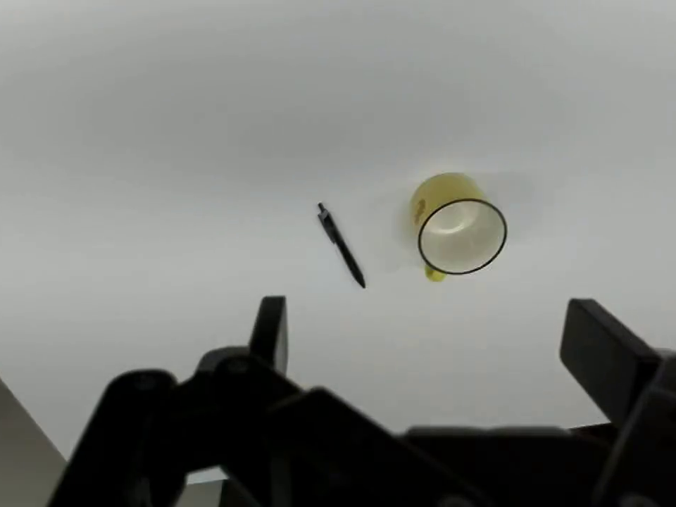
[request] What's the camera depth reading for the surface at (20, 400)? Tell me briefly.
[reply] 80.2 cm.
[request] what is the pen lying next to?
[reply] a yellow mug
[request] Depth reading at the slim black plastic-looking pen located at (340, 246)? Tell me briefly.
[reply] The depth is 66.8 cm.
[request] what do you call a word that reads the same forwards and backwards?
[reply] a palindrome
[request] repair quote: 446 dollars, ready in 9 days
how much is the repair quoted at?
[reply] 446 dollars
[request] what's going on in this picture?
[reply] a black gripper is reaching over a white surface with a yellow mug and a dark pen on it.
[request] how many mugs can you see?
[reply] just one
